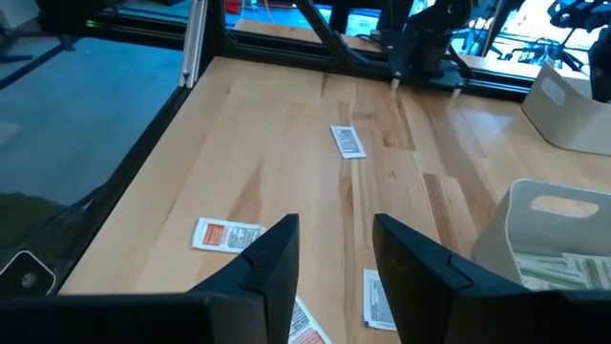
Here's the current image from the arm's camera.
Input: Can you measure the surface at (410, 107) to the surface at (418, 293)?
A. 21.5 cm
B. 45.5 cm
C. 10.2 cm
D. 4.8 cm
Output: B
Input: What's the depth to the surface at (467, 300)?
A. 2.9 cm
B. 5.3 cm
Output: B
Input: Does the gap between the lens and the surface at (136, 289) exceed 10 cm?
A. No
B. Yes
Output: B
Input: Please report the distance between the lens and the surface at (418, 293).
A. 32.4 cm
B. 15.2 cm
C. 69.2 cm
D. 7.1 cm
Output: D
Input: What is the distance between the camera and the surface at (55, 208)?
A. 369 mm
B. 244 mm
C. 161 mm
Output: B
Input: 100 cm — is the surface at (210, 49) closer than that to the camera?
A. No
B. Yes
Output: B
